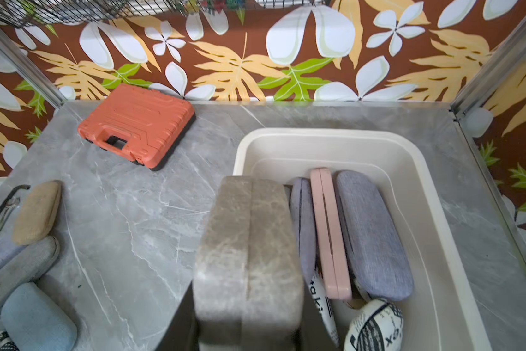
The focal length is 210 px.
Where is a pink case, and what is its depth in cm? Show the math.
Location: (333, 258)
Edge pixels: (317, 237), (341, 232)
Size in pixels = sqrt((341 - 317)^2 + (237 - 232)^2) = 25 px
Physical size: about 3.0 cm
Distance = focal length * physical size / size in pixels = 210 * 3.0 / 25 = 25.2 cm
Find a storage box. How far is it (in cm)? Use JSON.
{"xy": [278, 154], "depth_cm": 33.3}
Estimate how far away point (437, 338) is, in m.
0.198
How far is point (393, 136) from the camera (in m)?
0.276
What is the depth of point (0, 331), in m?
0.364
